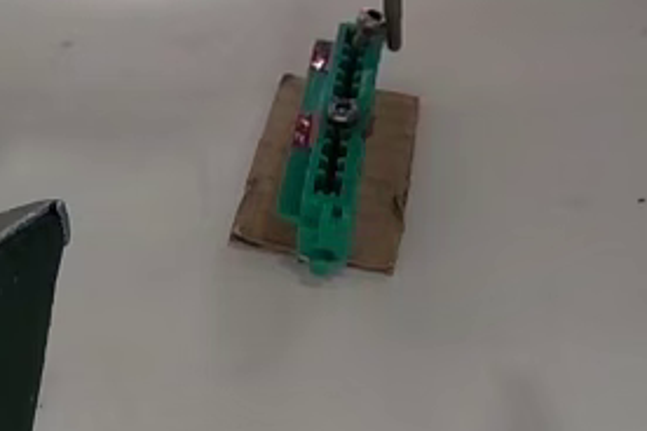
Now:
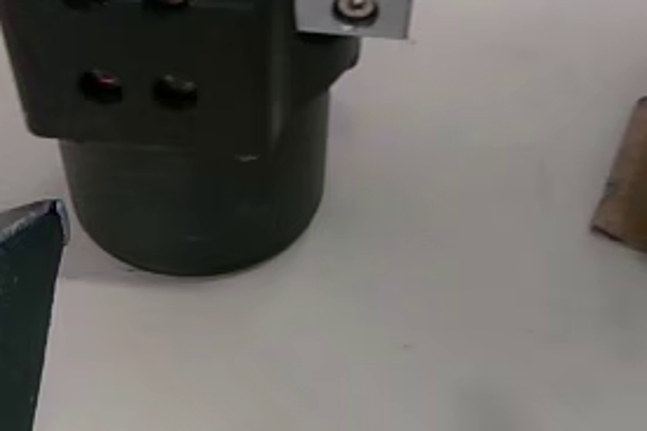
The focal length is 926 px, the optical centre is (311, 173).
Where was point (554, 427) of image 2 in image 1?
out of view
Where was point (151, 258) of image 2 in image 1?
out of view
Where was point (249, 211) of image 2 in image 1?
out of view
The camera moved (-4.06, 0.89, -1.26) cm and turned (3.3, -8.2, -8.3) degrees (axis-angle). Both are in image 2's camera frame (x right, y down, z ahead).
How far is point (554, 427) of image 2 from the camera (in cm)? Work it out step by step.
Same point in image 1: out of view, so can't triangulate
Depth ≈ 13.6 cm
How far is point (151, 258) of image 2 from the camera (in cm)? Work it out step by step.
Same point in image 1: out of view, so can't triangulate
Depth ≈ 15.1 cm
